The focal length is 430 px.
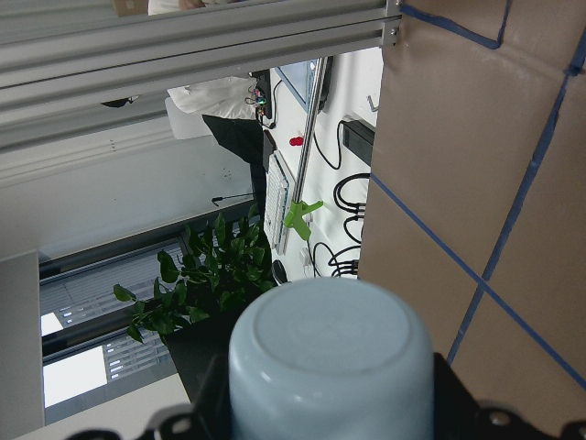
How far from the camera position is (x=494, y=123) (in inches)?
16.05

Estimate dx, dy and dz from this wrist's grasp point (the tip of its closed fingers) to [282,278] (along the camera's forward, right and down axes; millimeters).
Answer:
(1448, -59, 162)

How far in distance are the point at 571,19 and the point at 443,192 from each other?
229mm

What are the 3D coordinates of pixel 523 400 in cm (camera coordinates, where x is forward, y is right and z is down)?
(48.9, 26.3, 20.7)

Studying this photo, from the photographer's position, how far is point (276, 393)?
103 mm

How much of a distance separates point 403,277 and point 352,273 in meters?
0.244

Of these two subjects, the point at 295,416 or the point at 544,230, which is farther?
the point at 544,230

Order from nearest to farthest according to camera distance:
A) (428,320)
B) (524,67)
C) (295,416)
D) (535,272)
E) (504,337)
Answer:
(295,416) < (524,67) < (535,272) < (504,337) < (428,320)

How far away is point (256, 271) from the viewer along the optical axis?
9.650ft

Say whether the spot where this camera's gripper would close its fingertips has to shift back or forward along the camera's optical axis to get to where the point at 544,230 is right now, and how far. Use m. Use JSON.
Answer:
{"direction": "forward", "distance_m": 0.232}

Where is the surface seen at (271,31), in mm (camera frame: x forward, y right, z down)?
(417, -23, -184)

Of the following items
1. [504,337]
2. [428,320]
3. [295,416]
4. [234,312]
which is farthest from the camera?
[234,312]

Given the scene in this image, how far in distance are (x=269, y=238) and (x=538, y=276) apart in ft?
3.809

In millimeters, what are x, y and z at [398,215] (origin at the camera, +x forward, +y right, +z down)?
(614, 150, -6)

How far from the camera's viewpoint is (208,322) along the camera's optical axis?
0.942 m

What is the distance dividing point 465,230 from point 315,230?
2.236 feet

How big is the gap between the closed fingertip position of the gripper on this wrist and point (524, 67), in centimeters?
33.1

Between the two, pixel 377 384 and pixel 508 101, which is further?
pixel 508 101

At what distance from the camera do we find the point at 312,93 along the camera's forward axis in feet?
2.594

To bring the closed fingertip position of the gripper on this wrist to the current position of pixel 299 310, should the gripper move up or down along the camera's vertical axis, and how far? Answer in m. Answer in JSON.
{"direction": "up", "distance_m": 0.031}

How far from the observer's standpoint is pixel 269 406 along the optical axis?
103 millimetres

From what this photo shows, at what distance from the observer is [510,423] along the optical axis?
0.342 ft

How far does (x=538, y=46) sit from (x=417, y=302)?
0.396 meters

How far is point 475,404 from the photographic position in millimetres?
116

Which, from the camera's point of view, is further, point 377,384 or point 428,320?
point 428,320

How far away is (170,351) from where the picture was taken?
95.8 cm

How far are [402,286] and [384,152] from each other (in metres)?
0.215
